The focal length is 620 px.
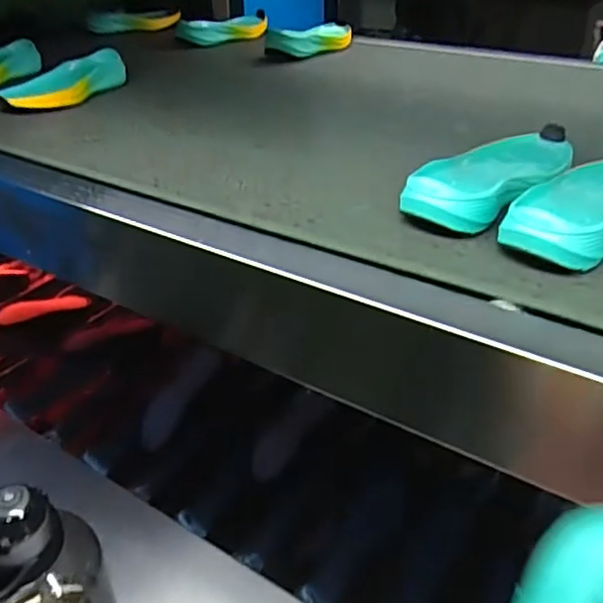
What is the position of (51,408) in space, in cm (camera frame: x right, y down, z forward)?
(-47.4, 20.2, 116.6)

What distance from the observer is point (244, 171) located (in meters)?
0.606

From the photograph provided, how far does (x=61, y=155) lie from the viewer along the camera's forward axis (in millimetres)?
651

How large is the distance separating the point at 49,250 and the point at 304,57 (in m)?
0.641

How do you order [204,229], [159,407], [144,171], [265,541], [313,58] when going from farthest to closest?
1. [313,58]
2. [159,407]
3. [265,541]
4. [144,171]
5. [204,229]

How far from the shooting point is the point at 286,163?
0.624 m

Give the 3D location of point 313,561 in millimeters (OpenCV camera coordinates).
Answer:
(16, 341, 808)

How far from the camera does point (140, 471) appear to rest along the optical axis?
2.932 feet

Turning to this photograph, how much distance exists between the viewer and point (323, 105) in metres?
0.823

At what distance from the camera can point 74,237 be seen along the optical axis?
22.38 inches

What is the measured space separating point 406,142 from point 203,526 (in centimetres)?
55.7

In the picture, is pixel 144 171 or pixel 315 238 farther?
pixel 144 171

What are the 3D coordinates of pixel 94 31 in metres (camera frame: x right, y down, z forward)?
(-0.418, -0.546, 1.246)

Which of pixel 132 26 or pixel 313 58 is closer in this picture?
pixel 313 58

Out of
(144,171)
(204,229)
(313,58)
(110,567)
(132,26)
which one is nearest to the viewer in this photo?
(204,229)

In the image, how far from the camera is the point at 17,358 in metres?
1.087

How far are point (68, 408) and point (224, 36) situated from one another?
2.512 feet

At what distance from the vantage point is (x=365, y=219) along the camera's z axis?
0.517 metres

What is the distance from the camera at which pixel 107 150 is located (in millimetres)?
665

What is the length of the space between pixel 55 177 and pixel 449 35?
1792mm

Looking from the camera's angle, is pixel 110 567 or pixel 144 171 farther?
pixel 110 567

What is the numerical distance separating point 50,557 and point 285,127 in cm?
51.3

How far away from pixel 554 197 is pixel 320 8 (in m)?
1.162
